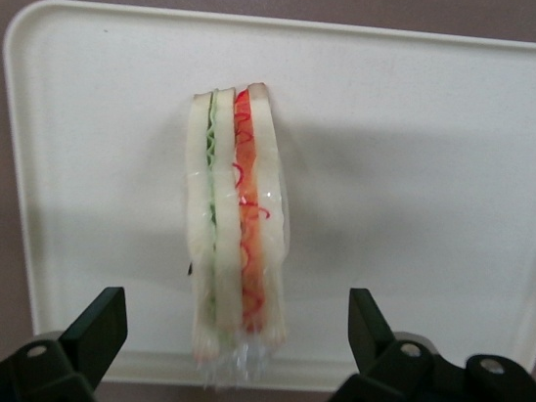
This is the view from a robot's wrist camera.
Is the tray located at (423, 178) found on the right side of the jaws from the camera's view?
Yep
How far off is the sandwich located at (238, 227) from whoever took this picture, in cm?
Roughly 18.2 centimetres
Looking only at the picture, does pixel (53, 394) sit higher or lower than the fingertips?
Lower
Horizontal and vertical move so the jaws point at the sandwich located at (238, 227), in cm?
Left: 0.2 centimetres; up: 2.3 centimetres
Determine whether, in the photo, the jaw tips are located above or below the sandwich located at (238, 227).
Below
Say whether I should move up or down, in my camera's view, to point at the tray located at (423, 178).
Up
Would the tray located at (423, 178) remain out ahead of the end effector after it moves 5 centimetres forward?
Yep
